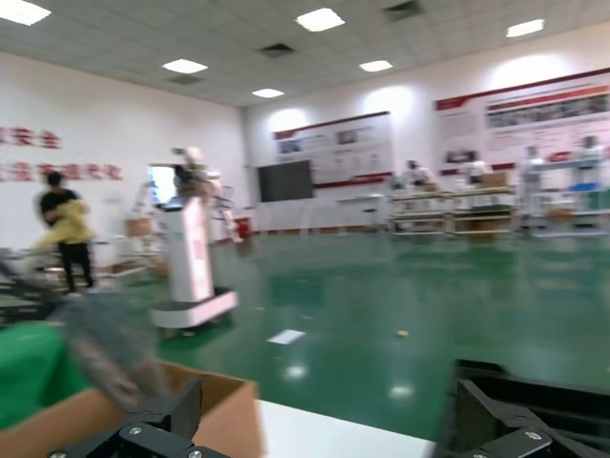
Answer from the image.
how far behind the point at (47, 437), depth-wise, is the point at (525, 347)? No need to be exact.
about 1.9 m
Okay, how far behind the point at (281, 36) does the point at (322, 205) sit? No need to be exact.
about 2.6 m
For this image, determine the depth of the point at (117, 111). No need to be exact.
about 6.4 m
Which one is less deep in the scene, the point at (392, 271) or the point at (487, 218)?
the point at (392, 271)
